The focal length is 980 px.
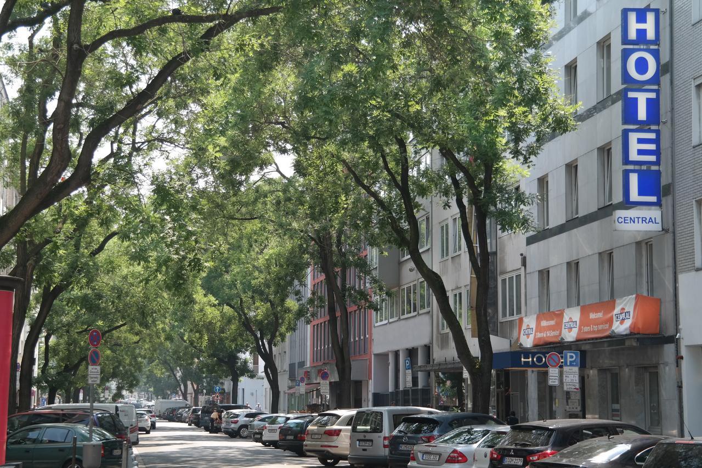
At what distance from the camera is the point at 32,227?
23156 mm

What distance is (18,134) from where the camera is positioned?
79.3 ft

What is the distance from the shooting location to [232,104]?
26266 mm

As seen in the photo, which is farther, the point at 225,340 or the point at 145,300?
the point at 225,340

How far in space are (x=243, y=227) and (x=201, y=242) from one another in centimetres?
1249

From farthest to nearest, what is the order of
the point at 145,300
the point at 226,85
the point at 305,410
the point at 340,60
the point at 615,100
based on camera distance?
the point at 305,410
the point at 145,300
the point at 615,100
the point at 226,85
the point at 340,60

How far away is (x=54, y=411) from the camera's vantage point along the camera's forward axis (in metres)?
23.9

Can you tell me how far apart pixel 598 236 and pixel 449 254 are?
46.7 feet

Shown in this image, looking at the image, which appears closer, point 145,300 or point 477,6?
point 477,6

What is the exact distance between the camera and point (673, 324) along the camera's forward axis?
23656mm

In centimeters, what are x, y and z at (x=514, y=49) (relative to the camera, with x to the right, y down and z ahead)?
(332, -374, 1980)

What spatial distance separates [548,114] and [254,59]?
291 inches

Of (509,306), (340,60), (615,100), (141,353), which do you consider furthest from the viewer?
(141,353)

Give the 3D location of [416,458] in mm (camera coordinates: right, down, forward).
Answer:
(1270, 4356, 18938)

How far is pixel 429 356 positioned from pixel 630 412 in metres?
19.3

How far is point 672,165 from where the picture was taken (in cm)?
2388

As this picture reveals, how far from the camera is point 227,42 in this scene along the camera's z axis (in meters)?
19.4

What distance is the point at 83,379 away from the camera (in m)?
69.2

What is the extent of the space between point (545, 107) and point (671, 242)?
502cm

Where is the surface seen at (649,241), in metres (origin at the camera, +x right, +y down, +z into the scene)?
(7.69, 0.18, 25.19)

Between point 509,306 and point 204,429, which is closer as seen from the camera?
point 509,306

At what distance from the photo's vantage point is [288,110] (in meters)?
29.2

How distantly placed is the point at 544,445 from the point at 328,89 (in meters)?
7.15
